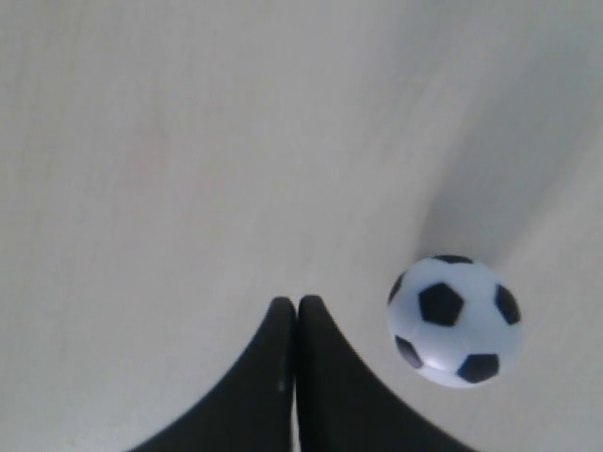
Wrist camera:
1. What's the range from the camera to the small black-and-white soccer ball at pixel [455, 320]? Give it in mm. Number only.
114
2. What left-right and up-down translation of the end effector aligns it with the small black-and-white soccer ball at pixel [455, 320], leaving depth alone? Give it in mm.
right 38, up 6
